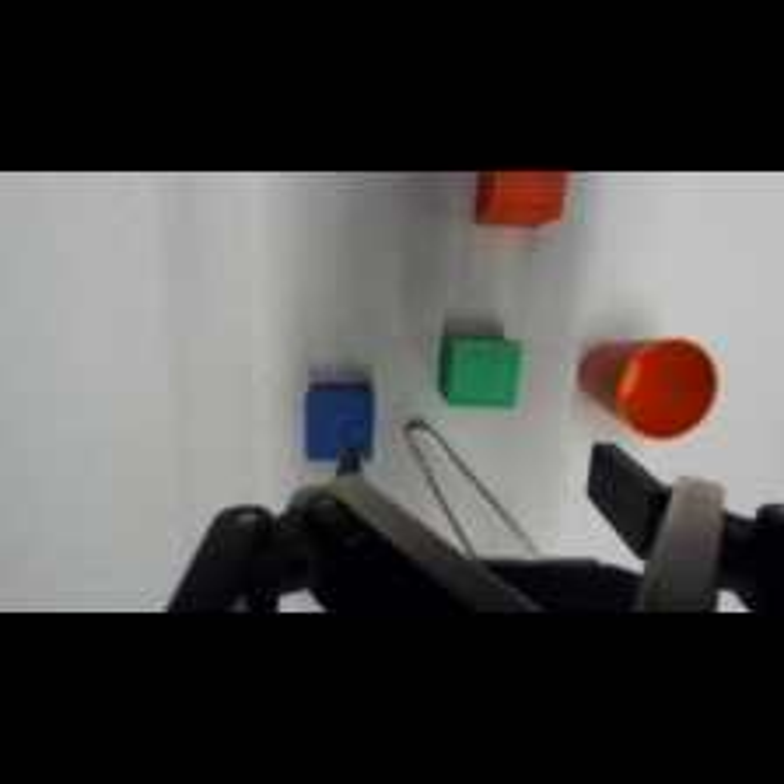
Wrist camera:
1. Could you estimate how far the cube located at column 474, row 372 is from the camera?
Somewhere near 34.0cm.
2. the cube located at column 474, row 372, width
About 6.2cm.
